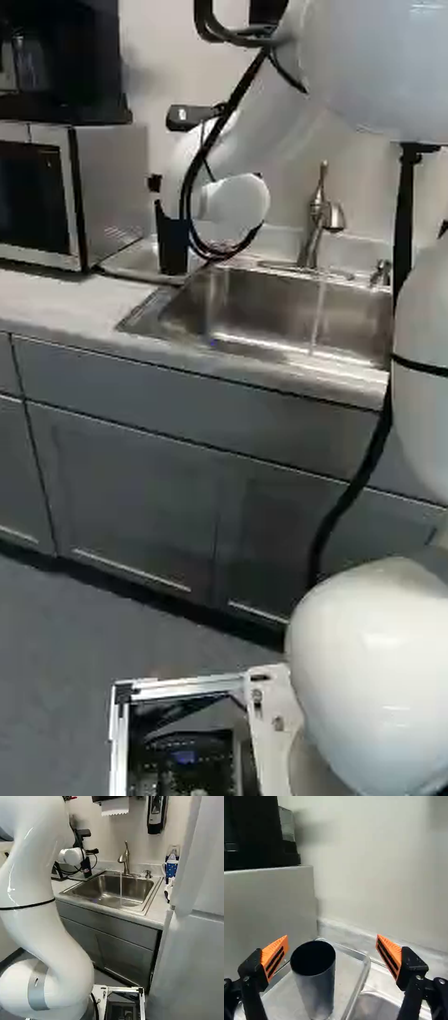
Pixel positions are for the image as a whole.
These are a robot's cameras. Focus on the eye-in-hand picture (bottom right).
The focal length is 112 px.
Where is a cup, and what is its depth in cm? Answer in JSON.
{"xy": [313, 985], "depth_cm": 19.4}
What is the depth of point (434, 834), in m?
0.250
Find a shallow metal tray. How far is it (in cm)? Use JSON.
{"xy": [348, 971], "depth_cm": 37.6}
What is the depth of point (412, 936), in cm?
35.2
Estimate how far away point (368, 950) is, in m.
0.423
